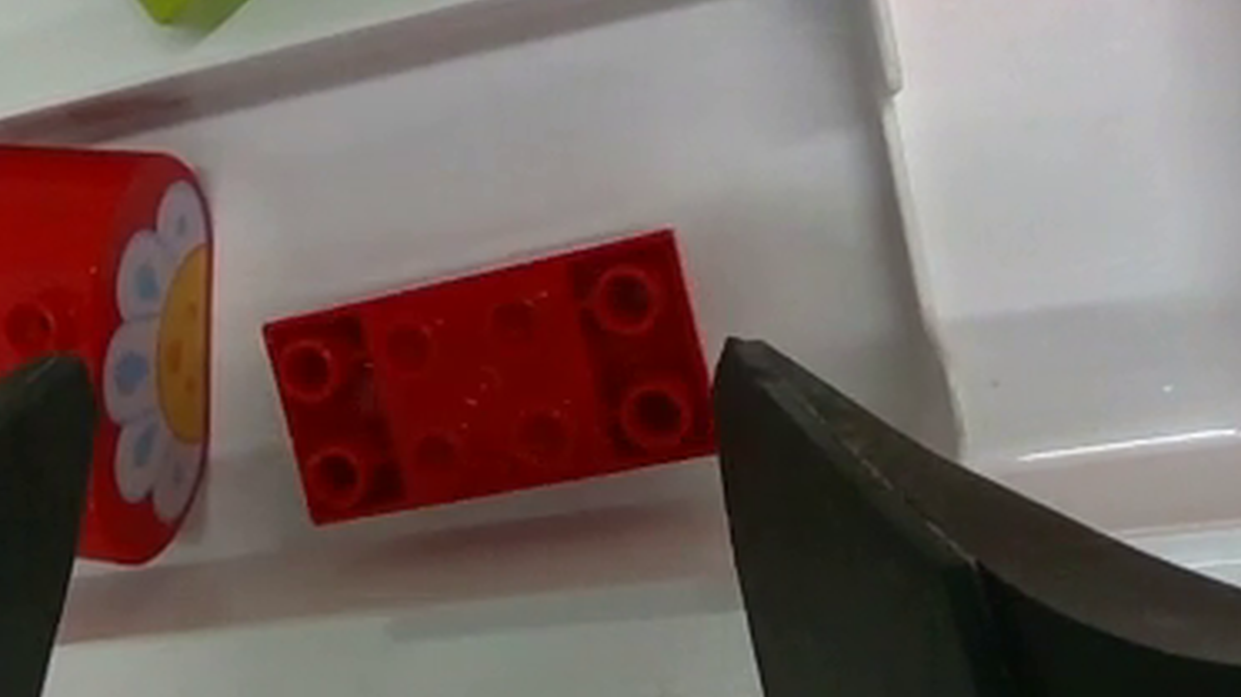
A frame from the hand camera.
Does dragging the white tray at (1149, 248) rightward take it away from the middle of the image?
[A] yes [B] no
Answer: A
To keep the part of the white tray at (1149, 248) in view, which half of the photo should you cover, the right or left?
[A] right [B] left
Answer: B
